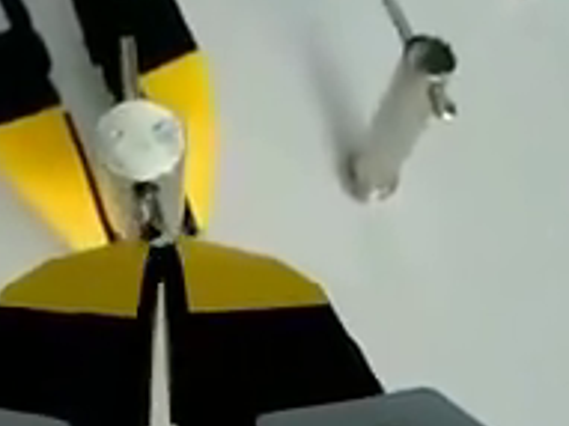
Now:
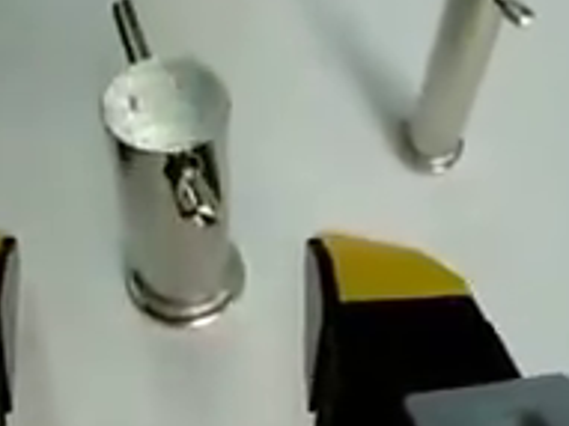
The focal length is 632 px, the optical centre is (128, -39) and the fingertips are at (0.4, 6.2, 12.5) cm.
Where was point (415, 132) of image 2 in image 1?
[359, 164]
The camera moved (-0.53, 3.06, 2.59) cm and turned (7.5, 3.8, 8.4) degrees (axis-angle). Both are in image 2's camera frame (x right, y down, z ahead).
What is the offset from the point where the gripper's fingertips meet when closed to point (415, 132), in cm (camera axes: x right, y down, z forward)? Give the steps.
Same point in image 1: (359, 164)
Lens distortion: noticeable, but triangulation still works here
Corrected for the turn = (359, 164) rotated by (-7.5, -3.8, -8.4) degrees = (356, 219)
Shift in y = 219 − 132 = 87 px
Pixels from centre = 219 − (-39) = 258 px
Depth = (focal length × move down − pixels from centre × move ahead) ÷ shift = (632 × 3.06 − 258 × 2.59) ÷ 87 = (1933.92 − 668.22) ÷ 87 = 1265.7 ÷ 87 = 14.5 cm
Right of the camera ≈ 7.3 cm
Down from the camera ≈ 4.3 cm
Offset = (right, down, depth) − fingertips = (7.3, 4.3, 14.5) − (0.4, 6.2, 12.5) = (6.9, -1.9, 2.0) cm
Between the fingers? no
